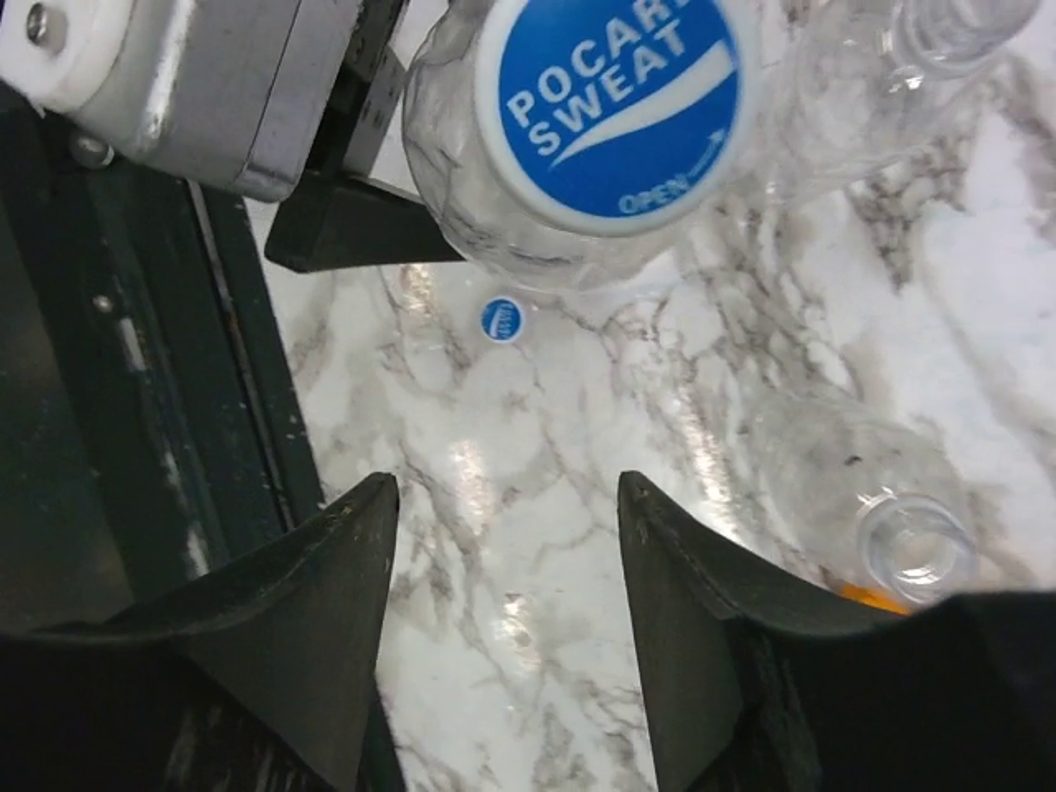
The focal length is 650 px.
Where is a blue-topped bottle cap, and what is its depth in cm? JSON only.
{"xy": [614, 103], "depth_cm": 6.5}
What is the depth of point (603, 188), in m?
0.068
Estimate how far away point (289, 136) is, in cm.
9.5
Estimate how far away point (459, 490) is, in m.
0.422
